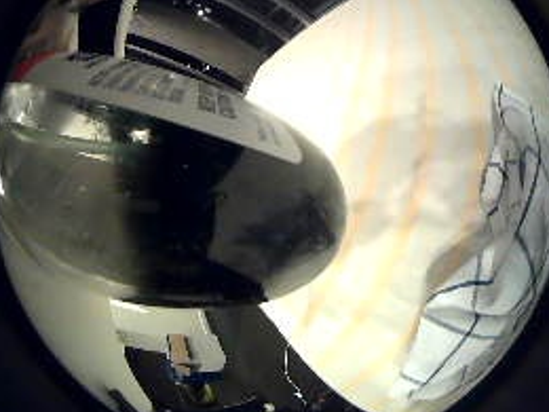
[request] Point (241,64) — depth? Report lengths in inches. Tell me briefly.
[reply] The range from the camera to point (241,64) is 69 inches.
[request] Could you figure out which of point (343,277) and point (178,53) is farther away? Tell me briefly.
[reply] Between point (343,277) and point (178,53), the object deeper in the scene is point (178,53).
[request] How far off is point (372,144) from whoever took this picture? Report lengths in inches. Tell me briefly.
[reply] From the viewpoint of this photo, point (372,144) is 8 inches away.
